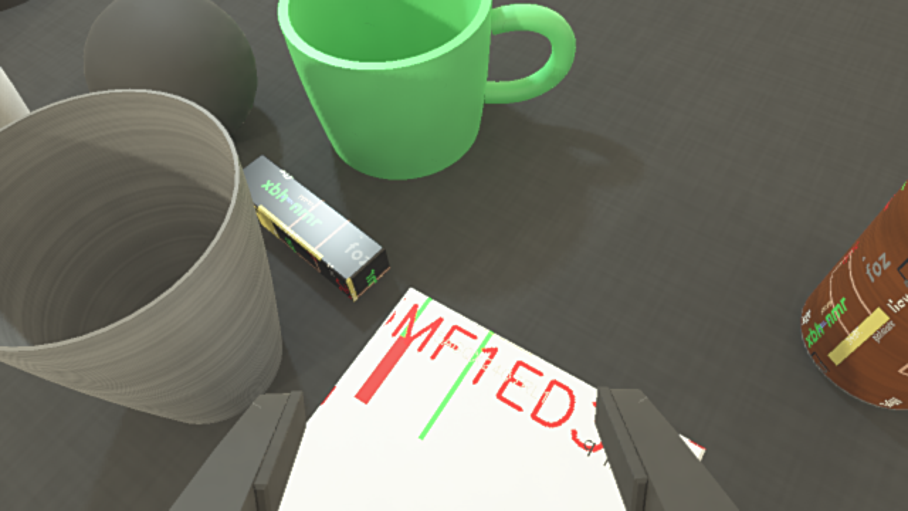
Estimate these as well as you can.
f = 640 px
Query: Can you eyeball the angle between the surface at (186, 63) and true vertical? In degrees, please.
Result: 40
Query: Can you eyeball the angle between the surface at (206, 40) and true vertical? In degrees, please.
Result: 40
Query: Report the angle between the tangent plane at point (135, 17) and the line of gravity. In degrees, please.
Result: 79
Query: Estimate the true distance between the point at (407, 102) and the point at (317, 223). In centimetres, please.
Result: 6
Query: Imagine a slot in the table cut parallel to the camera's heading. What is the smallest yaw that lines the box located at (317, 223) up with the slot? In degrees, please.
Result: 43
